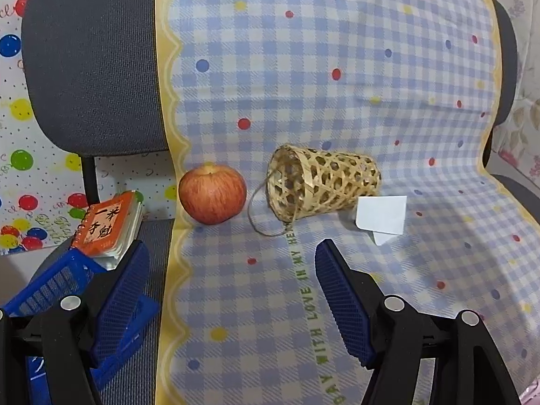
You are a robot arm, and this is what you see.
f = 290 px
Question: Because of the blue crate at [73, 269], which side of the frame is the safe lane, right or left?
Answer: right

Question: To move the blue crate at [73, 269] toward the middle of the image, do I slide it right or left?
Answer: right

